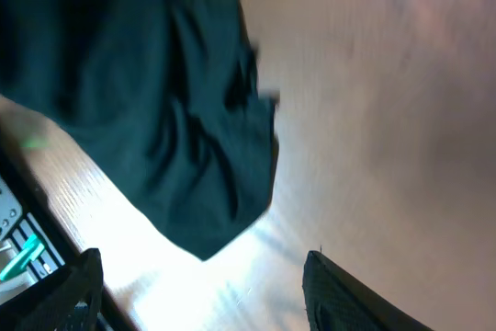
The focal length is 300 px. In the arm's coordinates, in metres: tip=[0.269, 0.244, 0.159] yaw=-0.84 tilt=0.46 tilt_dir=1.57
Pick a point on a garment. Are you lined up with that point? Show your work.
Garment: pixel (131, 68)
Where the gripper would land: (275, 180)
Offset right in the image ≈ -0.133 m
Offset up in the image ≈ 0.100 m
Image right, in the arm's axes = (cos(yaw), sin(yaw)) = (cos(-0.84), sin(-0.84)) = (0.667, -0.745)
Image up, in the arm's axes = (-sin(yaw), cos(yaw)) = (0.745, 0.667)
Move = offset right × image right + offset up × image up = -0.133 × (0.667, -0.745) + 0.100 × (0.745, 0.667) = (-0.014, 0.166) m
New position = tip + move = (0.269, 0.244) + (-0.014, 0.166) = (0.255, 0.410) m
Length of the move = √((-0.014)² + 0.166²) = 0.167 m
Lined up (within 0.02 m)? 0.167 ≥ 0.02, so no
